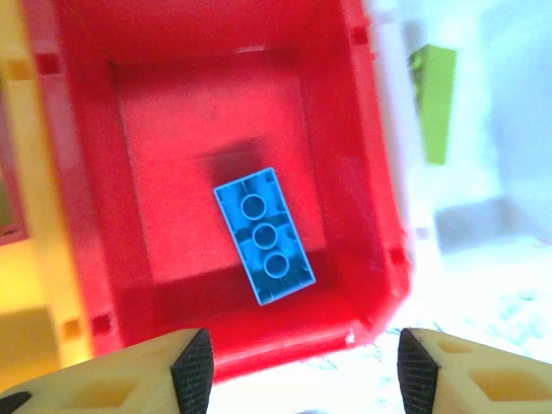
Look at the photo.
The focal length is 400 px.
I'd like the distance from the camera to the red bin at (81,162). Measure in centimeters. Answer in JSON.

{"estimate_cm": 13.6}

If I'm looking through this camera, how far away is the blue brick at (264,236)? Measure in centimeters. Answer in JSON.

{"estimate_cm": 20.6}

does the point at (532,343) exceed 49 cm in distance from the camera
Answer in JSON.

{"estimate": false}

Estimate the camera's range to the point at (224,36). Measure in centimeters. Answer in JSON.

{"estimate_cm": 18.7}

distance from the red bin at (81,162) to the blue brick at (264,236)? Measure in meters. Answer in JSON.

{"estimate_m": 0.096}

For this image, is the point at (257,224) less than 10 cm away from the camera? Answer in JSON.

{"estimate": false}

